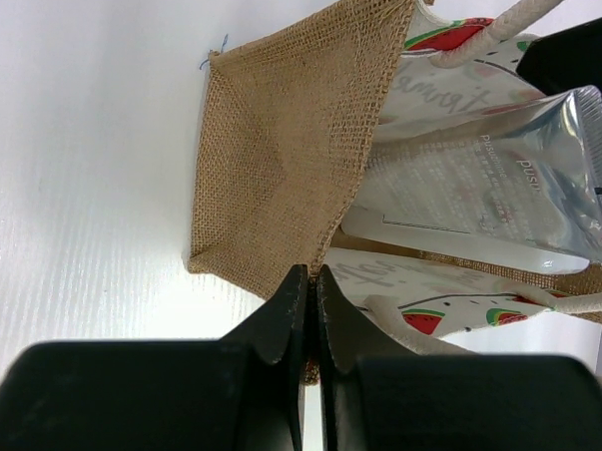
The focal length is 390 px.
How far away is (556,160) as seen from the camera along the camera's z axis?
0.449 feet

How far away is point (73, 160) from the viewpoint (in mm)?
211

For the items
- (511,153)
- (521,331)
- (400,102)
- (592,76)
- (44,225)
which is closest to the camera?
(592,76)

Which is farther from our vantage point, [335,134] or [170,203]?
[170,203]

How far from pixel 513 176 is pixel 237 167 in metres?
0.144

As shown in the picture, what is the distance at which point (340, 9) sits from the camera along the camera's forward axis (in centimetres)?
13.5

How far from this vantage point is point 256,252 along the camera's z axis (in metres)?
0.189

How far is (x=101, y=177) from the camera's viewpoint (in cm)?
21.9

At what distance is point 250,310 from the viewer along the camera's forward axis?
11.01 inches

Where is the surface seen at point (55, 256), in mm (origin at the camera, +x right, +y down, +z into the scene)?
(-134, 17, 212)

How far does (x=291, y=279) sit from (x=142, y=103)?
0.160 metres

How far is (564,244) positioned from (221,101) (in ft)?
0.640

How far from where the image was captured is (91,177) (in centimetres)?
21.7

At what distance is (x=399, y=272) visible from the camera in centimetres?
22.2

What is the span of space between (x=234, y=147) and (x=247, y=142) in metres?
0.013

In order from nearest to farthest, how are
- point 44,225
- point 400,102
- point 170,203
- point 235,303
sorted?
point 400,102 → point 44,225 → point 170,203 → point 235,303

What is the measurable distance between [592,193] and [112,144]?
0.752 ft

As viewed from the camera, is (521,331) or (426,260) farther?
(521,331)

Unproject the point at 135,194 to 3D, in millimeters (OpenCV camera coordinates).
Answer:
(-97, -19, 230)

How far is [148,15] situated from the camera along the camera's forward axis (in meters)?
0.222

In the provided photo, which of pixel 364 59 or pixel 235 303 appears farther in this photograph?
pixel 235 303

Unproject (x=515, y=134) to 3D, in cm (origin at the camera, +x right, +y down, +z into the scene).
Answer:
(8.0, -3.4, 14.3)

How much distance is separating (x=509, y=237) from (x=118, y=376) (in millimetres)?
180
